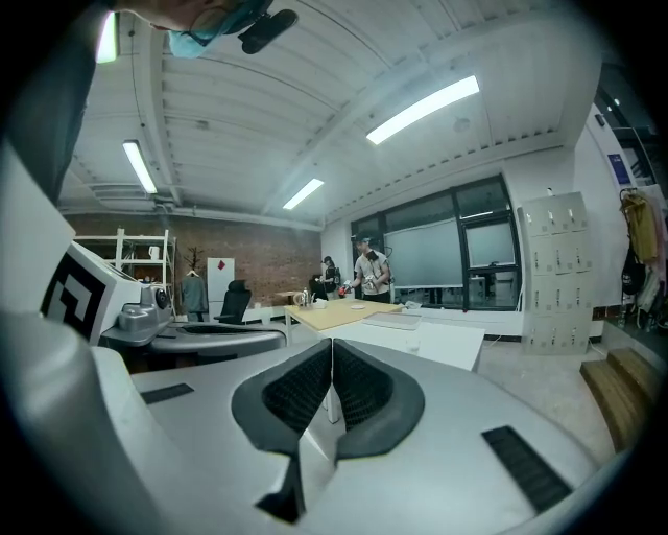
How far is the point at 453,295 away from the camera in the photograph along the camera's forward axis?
247.9 cm

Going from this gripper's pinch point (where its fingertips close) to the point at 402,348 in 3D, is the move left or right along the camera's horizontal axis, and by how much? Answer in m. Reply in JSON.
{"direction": "right", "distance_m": 0.323}

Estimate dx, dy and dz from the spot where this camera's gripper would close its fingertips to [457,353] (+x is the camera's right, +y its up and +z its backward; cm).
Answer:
(52.1, -32.2, -40.4)

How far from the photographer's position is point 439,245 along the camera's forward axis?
2.69 m

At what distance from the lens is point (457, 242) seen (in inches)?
95.55

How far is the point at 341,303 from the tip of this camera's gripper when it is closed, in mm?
1941

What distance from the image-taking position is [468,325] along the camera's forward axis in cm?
199.8

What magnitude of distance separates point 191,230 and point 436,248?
5.19 m

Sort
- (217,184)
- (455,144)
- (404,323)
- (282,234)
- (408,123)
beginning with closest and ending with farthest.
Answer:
1. (404,323)
2. (408,123)
3. (455,144)
4. (217,184)
5. (282,234)

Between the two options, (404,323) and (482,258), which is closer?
(404,323)

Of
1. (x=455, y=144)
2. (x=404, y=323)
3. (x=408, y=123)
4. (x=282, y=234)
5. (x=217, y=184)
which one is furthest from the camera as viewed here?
(x=282, y=234)

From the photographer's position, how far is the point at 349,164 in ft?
7.79

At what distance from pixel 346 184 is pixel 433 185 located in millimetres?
1684

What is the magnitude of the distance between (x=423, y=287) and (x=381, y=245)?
4.471ft

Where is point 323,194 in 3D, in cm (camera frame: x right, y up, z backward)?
(-26.5, 156.2, -340.6)

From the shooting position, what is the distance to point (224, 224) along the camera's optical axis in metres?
3.28

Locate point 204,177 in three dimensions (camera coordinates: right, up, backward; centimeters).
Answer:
(-231.1, 153.6, -211.4)

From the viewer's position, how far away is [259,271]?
3.76m

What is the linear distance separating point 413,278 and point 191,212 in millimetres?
4906

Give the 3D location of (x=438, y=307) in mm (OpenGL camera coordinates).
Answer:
(1965, -827, -2622)

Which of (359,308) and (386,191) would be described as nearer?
(359,308)

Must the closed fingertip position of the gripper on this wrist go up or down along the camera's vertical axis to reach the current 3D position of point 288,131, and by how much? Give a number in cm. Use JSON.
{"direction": "up", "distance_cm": 170.4}

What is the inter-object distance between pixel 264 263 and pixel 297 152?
277.8 centimetres

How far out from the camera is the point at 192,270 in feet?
8.07

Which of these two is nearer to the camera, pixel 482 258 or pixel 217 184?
pixel 482 258

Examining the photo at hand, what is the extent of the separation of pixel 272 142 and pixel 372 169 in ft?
5.50

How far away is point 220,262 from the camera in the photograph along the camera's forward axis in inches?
106.69
